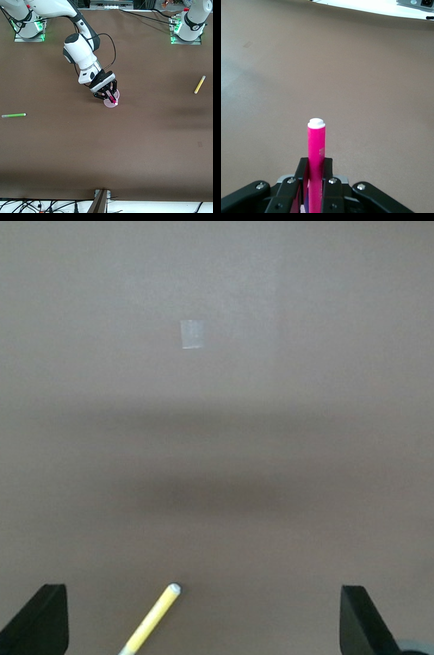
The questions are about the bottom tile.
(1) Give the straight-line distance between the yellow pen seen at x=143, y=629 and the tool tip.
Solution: 44.1cm.
